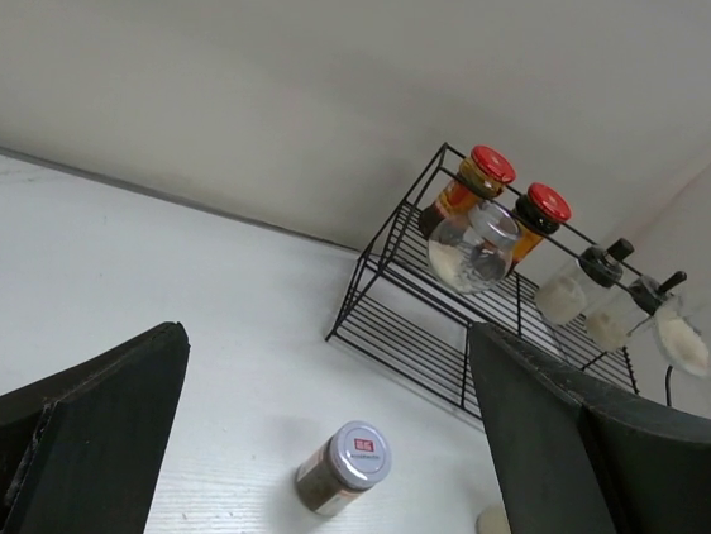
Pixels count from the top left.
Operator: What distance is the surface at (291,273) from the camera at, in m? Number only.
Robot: 0.717
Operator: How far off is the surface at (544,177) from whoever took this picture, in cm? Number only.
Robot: 83.1
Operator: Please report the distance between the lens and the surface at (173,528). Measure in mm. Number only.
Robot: 425
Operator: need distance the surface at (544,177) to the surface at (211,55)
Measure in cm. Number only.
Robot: 55.3
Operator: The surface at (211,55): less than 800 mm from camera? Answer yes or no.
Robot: Yes.
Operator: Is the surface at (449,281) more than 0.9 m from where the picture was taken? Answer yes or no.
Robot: No.
